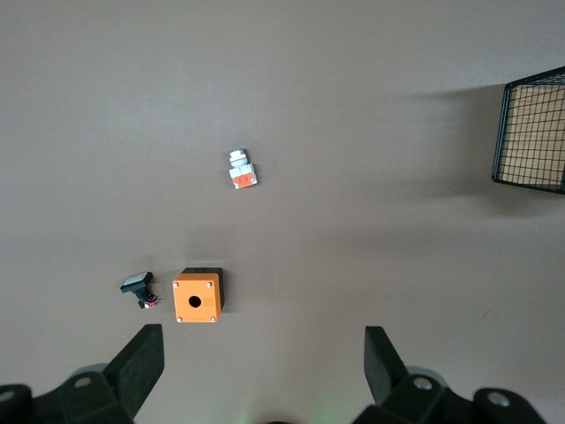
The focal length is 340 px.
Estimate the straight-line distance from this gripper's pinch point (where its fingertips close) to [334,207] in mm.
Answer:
450

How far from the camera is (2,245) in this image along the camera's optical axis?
639 mm

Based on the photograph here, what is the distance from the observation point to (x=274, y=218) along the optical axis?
0.606m

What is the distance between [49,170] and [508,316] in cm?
87.3

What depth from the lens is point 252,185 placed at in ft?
1.954

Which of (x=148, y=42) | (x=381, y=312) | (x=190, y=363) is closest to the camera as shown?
(x=148, y=42)

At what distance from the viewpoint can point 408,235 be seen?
602 millimetres

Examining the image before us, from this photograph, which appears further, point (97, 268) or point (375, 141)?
point (97, 268)

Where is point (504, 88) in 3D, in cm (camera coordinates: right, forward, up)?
(35.2, 54.5, 20.4)

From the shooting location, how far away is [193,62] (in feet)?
1.827

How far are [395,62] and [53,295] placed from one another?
751 millimetres

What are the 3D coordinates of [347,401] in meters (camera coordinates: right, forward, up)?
(0.124, 0.678, -0.370)

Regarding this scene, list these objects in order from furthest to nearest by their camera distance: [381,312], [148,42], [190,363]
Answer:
[190,363] → [381,312] → [148,42]

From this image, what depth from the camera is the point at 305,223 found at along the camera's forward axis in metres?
0.606

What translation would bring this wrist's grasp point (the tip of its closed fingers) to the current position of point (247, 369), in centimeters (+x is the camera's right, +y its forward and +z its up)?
(-6.4, 50.9, -24.2)

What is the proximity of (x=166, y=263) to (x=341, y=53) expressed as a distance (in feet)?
1.558

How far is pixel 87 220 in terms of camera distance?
623mm

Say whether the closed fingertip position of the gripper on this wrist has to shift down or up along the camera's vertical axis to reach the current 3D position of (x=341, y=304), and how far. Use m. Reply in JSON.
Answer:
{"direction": "down", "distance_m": 0.102}

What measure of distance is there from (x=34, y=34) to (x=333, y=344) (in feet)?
2.447

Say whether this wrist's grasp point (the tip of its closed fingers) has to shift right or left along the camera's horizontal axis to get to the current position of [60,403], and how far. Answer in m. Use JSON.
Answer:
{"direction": "left", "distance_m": 0.054}

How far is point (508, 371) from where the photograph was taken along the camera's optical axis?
25.53 inches

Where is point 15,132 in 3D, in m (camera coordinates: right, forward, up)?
(-0.473, 0.594, 0.145)

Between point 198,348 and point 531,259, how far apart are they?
2.089 ft

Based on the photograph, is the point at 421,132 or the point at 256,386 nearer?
the point at 421,132

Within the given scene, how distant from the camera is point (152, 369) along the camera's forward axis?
141 millimetres

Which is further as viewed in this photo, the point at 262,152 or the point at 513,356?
the point at 513,356

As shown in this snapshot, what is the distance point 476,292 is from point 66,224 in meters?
0.761
